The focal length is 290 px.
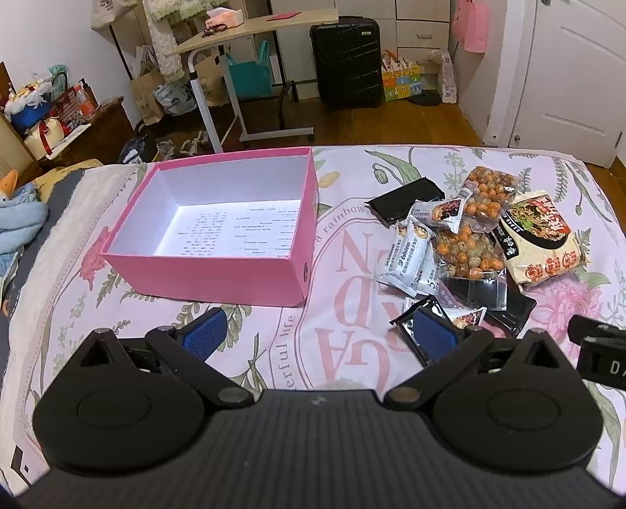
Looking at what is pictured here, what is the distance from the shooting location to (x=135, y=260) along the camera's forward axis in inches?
12.87

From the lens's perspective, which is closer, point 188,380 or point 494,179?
point 188,380

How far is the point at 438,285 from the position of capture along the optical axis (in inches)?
13.46

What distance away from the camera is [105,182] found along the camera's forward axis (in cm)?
67.5

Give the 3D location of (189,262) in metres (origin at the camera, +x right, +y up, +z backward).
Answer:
(-0.145, -0.024, -0.313)

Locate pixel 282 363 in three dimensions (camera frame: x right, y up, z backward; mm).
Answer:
(-40, -145, -327)

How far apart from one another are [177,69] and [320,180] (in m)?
1.152

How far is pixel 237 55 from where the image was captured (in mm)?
1507

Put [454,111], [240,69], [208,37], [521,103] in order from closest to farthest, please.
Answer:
[208,37], [521,103], [240,69], [454,111]

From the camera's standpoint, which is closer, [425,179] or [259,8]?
[425,179]

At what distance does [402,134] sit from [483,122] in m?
0.444

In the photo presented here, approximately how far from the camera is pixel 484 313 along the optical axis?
0.304 metres

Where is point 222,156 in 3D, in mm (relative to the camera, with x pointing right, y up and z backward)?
(-150, 138, -442)

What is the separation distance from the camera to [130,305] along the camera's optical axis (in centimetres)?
40.5

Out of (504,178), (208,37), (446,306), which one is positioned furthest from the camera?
(208,37)

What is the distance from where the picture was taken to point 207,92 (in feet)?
4.450

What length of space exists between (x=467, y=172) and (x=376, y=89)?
1.212m

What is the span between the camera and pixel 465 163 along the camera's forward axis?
51.4cm

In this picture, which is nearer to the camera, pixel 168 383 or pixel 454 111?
pixel 168 383

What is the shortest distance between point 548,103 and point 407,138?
791 millimetres

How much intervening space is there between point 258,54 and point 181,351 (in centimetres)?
185.7

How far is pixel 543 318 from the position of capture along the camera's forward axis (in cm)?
29.6

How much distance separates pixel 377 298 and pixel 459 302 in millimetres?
106
